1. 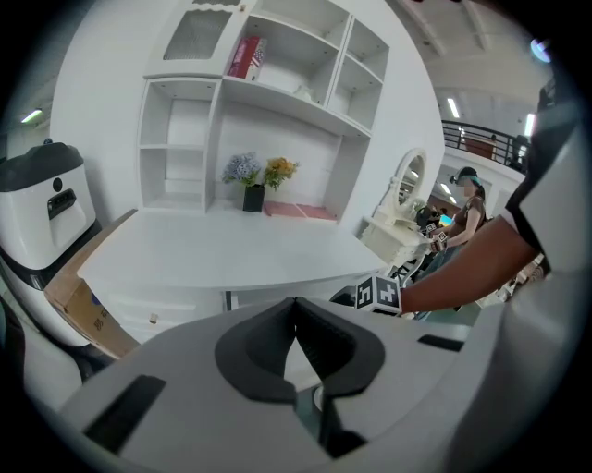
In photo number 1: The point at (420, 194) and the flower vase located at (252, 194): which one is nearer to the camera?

The flower vase located at (252, 194), it seems.

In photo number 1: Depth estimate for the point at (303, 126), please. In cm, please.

The point at (303, 126) sits about 67.5 cm away.

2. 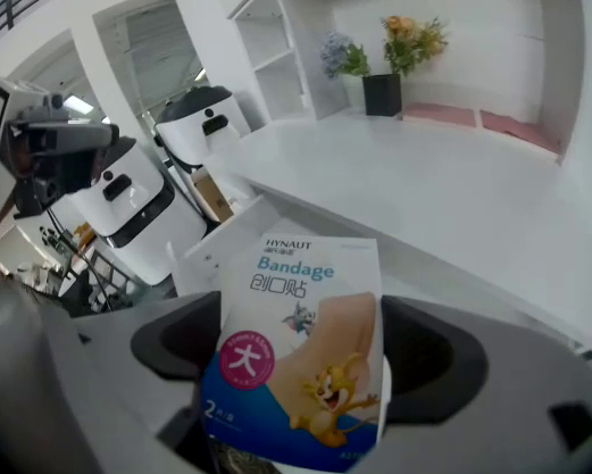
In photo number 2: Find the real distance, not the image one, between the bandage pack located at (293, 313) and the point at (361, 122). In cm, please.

Looks like 52.4 cm.

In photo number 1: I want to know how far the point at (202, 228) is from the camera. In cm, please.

42.5 cm or so.

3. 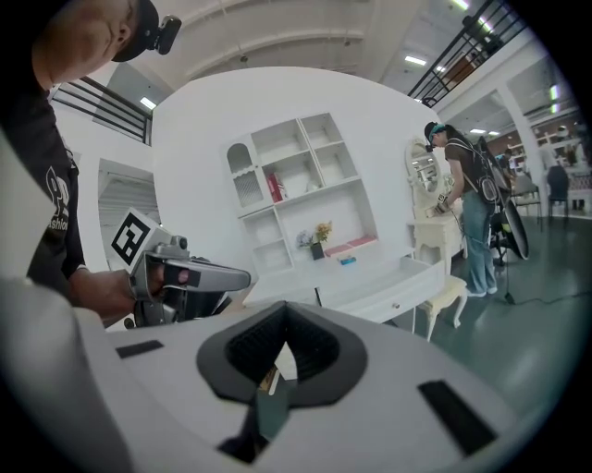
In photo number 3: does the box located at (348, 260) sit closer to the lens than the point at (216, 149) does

Yes

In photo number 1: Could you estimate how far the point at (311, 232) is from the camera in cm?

Its depth is about 61.6 cm.

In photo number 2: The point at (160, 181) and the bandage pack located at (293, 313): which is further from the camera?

The point at (160, 181).

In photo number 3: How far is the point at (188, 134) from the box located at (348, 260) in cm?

It's about 213.4 cm.

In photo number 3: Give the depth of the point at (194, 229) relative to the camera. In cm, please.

The depth is 132.8 cm.

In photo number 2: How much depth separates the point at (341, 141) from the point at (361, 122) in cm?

Close to 5.5 cm.

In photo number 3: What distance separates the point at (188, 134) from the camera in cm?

Roughly 122.9 cm from the viewpoint.

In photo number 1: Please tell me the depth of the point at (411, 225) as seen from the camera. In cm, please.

134.3 cm or so.

